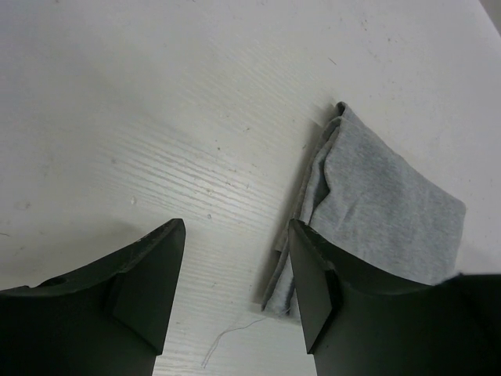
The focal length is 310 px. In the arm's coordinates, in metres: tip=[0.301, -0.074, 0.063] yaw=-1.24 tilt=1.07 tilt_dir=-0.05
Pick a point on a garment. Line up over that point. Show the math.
Garment: at (362, 197)
Spot straight below the gripper: (191, 223)
Gap right in the image ≈ 0.148 m
Gap up in the image ≈ 0.019 m
Image right, in the arm's axes = (cos(yaw), sin(yaw)) = (cos(-1.24), sin(-1.24)) = (0.325, -0.946)
Image up, in the arm's axes = (-sin(yaw), cos(yaw)) = (0.946, 0.325)
Move = gap right × image right + gap up × image up = 0.148 × (0.325, -0.946) + 0.019 × (0.946, 0.325) = (0.066, -0.134) m
New position = tip + move = (0.301, -0.074) + (0.066, -0.134) = (0.367, -0.208) m
Distance to move = √(0.066² + (-0.134)²) = 0.149 m
Already lined up (within 0.02 m)? 0.149 ≥ 0.02, so no
